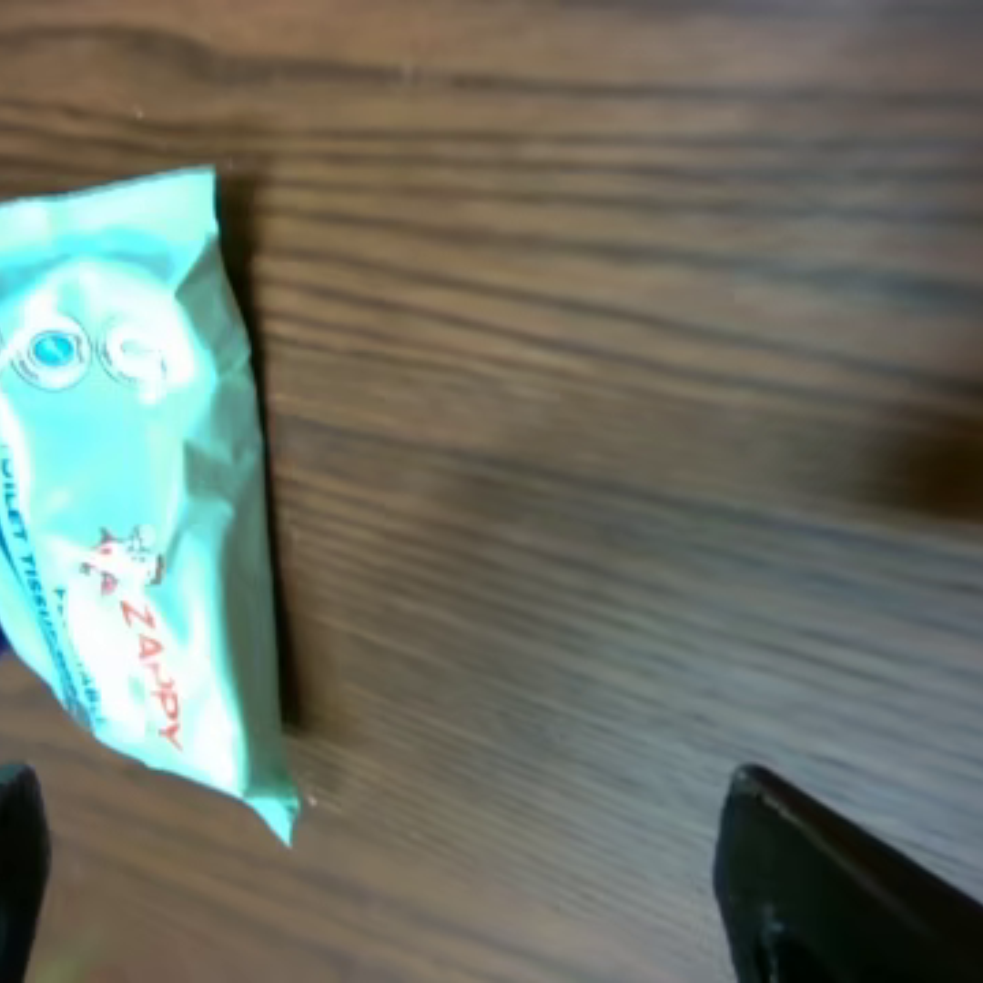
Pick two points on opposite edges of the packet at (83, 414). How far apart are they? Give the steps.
Real size ≈ 10.9 cm
Edges: (53, 197), (130, 754)
Apparent size = √((130 − 53)² + (754 − 197)²) = 562 px
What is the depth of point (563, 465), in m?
0.14
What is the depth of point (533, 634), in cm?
15.2
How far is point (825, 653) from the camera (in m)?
0.13
